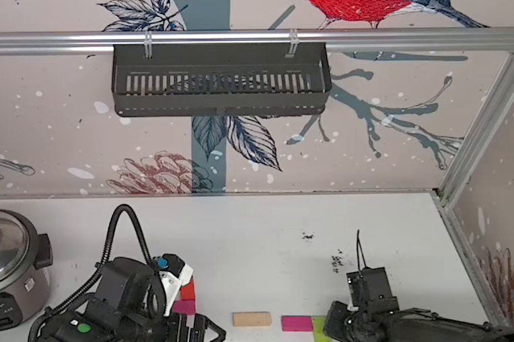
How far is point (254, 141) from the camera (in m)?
1.18
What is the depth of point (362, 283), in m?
0.80
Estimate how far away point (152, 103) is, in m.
0.93
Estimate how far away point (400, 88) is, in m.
1.06
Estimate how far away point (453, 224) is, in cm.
123.6
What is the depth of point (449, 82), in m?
1.04
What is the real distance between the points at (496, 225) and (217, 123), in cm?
66.4
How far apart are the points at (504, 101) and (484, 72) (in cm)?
7.6
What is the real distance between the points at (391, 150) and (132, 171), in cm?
63.5
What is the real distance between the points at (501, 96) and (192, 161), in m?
0.68
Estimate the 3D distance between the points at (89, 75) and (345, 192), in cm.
71.1
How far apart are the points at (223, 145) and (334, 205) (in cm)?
33.7
